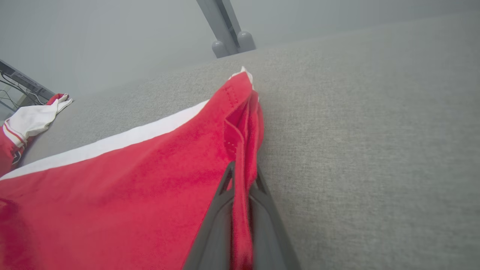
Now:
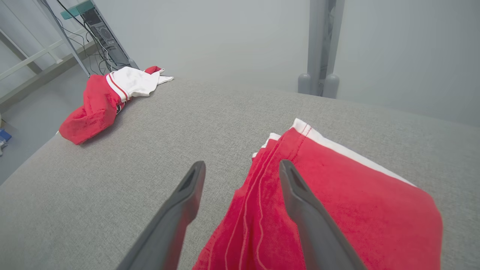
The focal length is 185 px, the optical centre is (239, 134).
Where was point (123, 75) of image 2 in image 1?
[18, 118]
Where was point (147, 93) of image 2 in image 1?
[43, 128]
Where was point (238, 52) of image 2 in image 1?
[146, 45]
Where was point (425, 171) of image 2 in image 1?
[286, 100]
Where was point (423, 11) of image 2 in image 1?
out of view
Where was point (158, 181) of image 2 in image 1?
hidden
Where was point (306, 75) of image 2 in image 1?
[217, 42]
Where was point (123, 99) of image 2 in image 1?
[18, 144]
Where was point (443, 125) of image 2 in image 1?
[316, 39]
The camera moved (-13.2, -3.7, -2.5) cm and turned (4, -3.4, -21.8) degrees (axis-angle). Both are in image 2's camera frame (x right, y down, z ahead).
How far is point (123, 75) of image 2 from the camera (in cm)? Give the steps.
Same point in image 1: (18, 118)
Lens distortion: too large to triangulate
Depth by eye: about 41.7 cm
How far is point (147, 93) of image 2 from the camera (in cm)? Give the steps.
Same point in image 1: (43, 128)
Lens distortion: too large to triangulate
Depth by eye: about 39.0 cm
